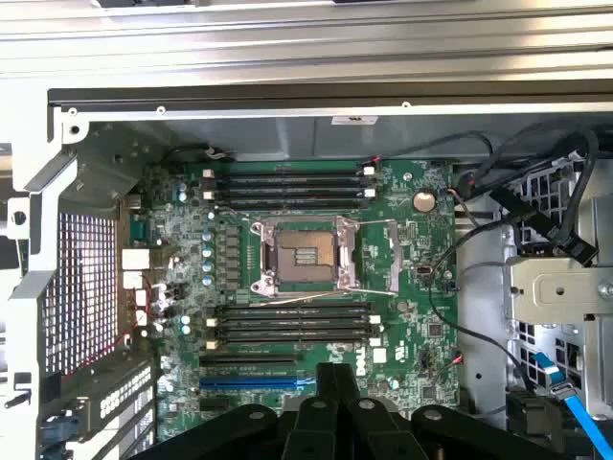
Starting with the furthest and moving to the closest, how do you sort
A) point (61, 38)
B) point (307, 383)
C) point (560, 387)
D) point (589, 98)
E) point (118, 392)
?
point (61, 38), point (307, 383), point (118, 392), point (560, 387), point (589, 98)

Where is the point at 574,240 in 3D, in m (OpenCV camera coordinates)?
(0.199, 0.004, 0.277)

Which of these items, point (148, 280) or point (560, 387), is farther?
point (148, 280)

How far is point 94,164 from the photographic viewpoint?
0.805 feet

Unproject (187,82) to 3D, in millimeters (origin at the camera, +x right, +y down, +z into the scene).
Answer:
(-121, -155, 383)

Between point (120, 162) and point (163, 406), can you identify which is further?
point (163, 406)

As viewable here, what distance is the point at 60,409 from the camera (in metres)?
0.24

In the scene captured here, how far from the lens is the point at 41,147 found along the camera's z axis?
0.21 metres

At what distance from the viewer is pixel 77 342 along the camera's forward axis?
0.27m

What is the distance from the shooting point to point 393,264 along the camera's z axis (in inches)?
14.12

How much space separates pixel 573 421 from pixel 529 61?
32.6 centimetres

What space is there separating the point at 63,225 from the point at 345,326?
243 mm

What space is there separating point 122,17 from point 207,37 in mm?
92

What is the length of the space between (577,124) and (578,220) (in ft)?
0.26

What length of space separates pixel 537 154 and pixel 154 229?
35.8cm

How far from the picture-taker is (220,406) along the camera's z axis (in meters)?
0.35

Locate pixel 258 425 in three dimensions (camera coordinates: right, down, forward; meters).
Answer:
(-0.012, 0.049, 0.096)

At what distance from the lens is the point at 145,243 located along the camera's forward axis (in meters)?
0.36

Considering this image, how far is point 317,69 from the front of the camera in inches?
14.82

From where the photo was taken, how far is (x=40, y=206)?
22.5cm

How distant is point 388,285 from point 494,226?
111 millimetres

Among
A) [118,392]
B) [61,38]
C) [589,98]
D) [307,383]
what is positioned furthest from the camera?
[61,38]

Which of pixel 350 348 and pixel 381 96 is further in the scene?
pixel 350 348
